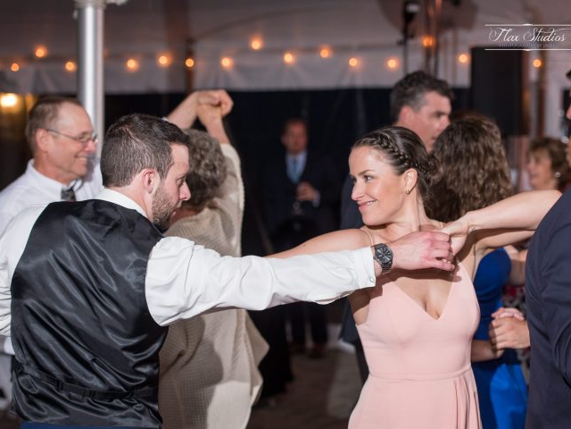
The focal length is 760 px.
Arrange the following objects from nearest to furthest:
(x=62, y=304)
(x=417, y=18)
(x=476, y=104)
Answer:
(x=62, y=304)
(x=476, y=104)
(x=417, y=18)

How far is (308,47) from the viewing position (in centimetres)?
625

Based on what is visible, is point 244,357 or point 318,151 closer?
point 244,357

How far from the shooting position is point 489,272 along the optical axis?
2574mm

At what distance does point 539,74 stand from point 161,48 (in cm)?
301

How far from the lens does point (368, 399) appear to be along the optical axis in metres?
2.13

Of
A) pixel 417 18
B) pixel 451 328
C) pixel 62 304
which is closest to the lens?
pixel 62 304

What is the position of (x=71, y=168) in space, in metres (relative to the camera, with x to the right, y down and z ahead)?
(-0.84, -0.18, 3.01)

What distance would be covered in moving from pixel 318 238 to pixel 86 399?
0.74 meters

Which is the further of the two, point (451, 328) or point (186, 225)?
point (186, 225)

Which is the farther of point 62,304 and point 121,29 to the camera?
point 121,29

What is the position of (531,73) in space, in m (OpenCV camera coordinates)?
(1.90, -1.09, 5.91)

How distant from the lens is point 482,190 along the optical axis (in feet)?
8.49

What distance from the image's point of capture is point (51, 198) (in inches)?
117

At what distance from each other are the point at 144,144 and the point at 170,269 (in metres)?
0.33

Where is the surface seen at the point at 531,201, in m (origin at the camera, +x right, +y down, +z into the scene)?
(0.71, -0.04, 2.20)

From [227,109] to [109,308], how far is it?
5.18ft

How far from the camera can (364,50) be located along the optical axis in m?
6.21

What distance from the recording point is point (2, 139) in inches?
255

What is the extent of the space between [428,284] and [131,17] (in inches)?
181

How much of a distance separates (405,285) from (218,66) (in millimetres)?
4593

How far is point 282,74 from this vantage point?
251 inches

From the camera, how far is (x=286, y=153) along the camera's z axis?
6.54m
